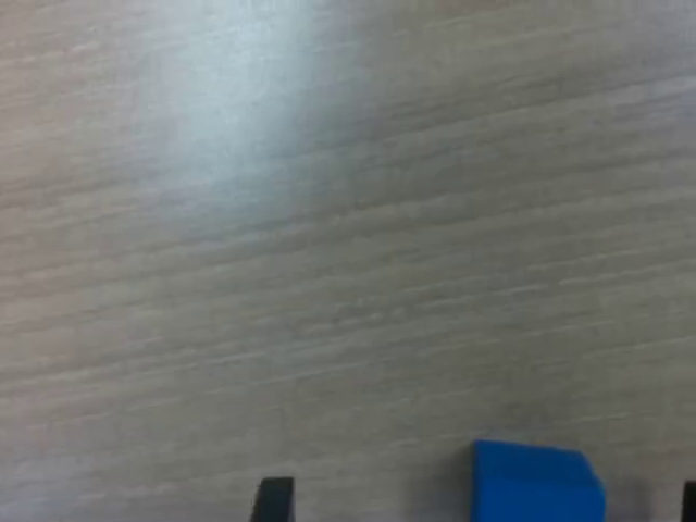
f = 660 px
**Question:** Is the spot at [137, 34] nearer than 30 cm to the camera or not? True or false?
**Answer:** true

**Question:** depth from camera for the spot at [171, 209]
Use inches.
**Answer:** approximately 6.8 in

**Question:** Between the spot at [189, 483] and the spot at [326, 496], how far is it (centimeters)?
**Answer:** approximately 3.7 cm

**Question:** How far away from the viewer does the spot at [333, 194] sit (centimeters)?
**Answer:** approximately 16.8 cm

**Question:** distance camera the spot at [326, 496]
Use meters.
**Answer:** approximately 0.172 m

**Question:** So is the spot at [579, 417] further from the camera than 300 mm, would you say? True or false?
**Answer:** false

